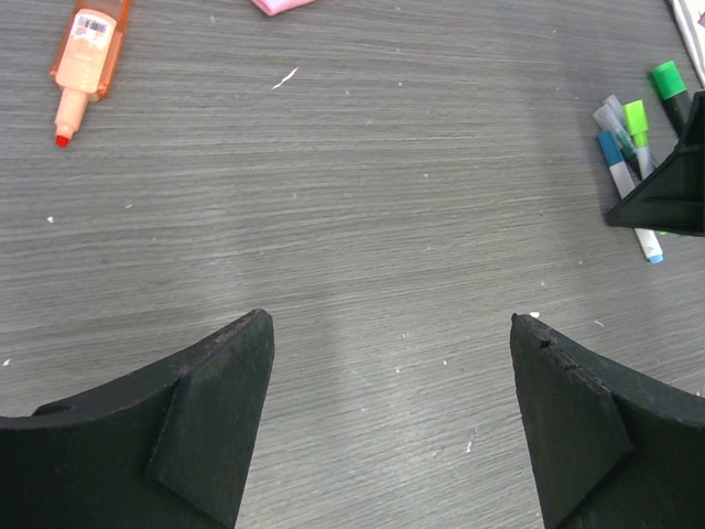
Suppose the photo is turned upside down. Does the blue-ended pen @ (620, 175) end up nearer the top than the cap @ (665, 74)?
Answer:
yes
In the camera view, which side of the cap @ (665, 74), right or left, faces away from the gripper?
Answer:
right
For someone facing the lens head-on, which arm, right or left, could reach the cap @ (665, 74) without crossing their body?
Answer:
left
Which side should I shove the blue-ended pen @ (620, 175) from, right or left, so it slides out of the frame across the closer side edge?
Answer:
left
